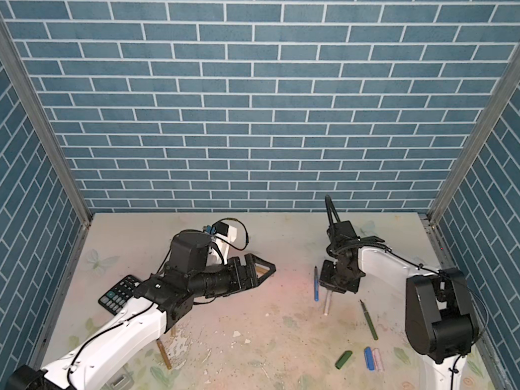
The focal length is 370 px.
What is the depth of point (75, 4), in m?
0.789
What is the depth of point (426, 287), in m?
0.580
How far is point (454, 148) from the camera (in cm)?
106.9
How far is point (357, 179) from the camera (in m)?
1.163
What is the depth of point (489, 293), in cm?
100.6
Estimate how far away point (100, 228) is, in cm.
122.3
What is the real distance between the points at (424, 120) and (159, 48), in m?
0.716
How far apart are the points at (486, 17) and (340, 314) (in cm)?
76.8
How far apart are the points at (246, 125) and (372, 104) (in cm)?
33.7
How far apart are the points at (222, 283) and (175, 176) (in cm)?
56.6
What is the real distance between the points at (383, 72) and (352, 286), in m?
0.538
